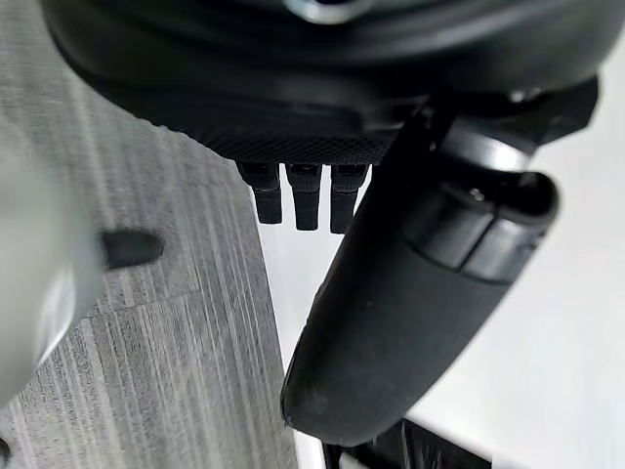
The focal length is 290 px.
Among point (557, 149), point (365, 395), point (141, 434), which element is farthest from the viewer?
point (141, 434)

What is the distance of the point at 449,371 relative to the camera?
0.356 metres

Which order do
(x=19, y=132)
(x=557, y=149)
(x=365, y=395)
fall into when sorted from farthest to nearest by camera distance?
(x=19, y=132)
(x=557, y=149)
(x=365, y=395)

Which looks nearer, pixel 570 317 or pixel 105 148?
pixel 570 317

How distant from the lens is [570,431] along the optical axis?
26.3 centimetres

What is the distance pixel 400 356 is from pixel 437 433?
1.355ft

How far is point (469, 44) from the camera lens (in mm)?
42

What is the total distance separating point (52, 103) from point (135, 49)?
67.0 cm

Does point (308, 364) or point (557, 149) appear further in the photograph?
point (557, 149)

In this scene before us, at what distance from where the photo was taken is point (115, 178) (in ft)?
1.788

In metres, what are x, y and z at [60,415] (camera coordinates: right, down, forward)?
(-0.450, 0.281, 0.483)

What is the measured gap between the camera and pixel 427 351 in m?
0.061

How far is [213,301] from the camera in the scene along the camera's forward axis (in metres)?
0.633

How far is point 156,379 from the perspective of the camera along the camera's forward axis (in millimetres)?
568

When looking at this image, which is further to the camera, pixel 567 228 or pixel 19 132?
pixel 19 132

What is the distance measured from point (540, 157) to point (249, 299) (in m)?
0.596

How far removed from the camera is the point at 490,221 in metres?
0.048

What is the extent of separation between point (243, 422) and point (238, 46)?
77.1 centimetres

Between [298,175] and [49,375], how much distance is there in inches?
24.40

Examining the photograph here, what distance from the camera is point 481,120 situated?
0.047 meters

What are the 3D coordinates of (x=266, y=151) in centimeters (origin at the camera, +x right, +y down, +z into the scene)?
(-1.7, -2.7, 8.2)

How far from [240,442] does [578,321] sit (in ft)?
2.263

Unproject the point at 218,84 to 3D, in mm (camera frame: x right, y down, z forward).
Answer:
(-19, -29, 51)
